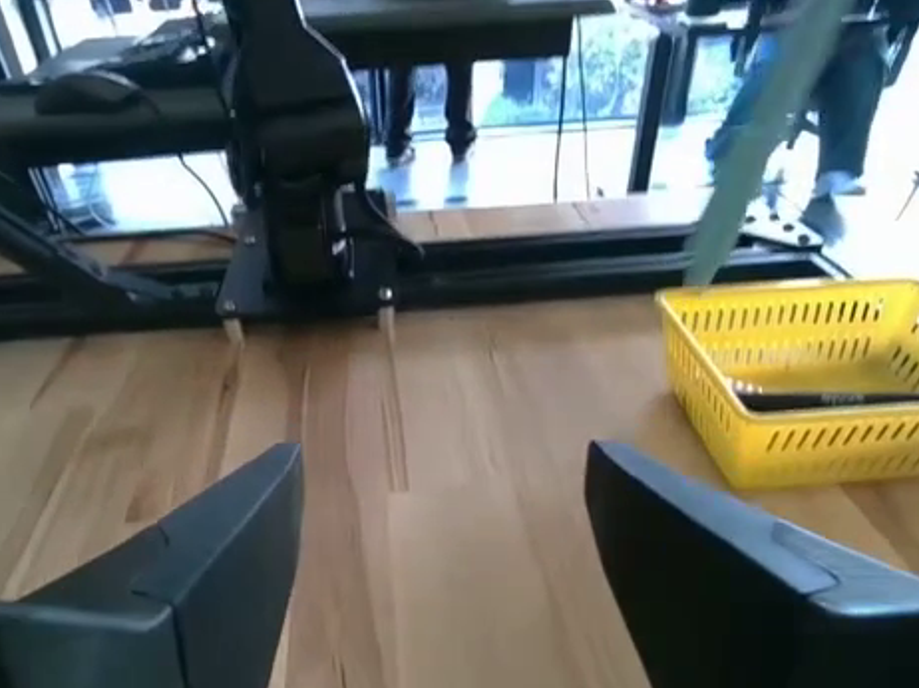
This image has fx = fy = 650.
Current distance from fingertips to the yellow bin near (842, 376) in millimetres? Answer in JSON.
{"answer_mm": 369}
